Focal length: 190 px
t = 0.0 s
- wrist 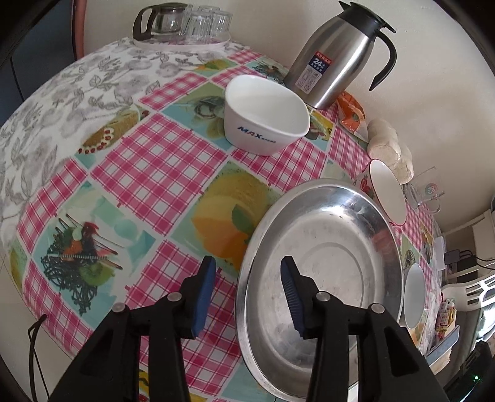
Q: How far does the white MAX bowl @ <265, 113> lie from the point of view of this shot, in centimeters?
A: Approx. 26.2 cm
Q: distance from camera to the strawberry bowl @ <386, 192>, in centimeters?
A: Approx. 27.1 cm
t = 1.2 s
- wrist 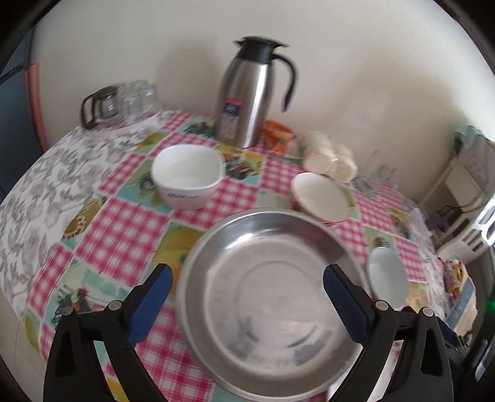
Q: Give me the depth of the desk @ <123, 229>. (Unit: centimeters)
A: Approx. 24.3 cm
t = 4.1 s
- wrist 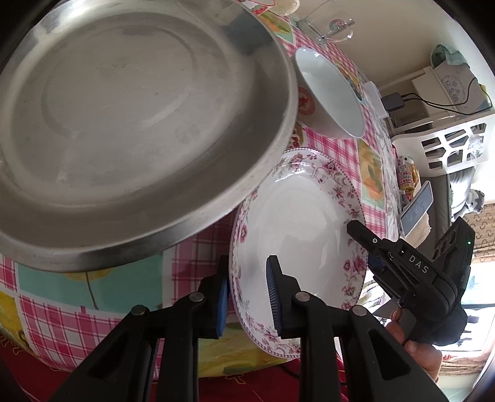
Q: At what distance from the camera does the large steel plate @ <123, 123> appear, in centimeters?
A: Approx. 8.0 cm
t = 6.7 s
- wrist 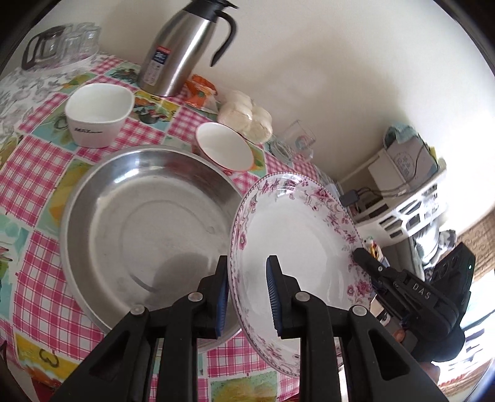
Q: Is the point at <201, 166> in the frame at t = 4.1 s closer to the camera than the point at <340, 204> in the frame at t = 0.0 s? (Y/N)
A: Y
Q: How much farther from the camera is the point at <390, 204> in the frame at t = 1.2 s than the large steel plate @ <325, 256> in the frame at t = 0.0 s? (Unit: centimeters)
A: 27.5 cm
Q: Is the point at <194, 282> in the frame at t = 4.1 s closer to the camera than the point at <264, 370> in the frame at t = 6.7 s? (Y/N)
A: Y
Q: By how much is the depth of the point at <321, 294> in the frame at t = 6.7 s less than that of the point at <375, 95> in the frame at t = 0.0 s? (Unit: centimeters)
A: 18.8 cm
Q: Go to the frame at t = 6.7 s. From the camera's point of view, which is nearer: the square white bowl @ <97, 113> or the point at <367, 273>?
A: The point at <367, 273>
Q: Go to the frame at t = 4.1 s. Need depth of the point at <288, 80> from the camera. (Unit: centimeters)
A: Approx. 10.1 cm
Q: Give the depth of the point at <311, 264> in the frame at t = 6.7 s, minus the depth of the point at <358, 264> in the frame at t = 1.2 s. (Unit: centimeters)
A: -4.6 cm
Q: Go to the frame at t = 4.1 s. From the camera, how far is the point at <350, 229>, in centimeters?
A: Approx. 18.1 cm
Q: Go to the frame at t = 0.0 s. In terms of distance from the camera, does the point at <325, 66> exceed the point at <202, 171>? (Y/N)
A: Y
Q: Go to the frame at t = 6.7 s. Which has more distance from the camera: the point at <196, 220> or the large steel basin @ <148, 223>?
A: The point at <196, 220>
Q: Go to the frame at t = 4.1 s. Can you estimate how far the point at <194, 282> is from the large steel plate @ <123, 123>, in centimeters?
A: Approx. 10.8 cm
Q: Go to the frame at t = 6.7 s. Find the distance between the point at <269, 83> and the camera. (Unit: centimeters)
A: Approx. 48.0 cm
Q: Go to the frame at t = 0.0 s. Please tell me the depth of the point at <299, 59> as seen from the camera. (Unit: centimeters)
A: Approx. 28.5 cm
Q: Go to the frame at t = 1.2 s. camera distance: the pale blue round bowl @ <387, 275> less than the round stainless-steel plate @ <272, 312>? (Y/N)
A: N
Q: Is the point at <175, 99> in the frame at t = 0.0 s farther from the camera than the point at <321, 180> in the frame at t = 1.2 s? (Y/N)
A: N
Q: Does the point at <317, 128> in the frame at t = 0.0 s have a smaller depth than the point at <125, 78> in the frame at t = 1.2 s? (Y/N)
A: Y
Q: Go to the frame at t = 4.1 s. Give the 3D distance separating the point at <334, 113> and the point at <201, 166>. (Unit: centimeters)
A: Approx. 18.2 cm
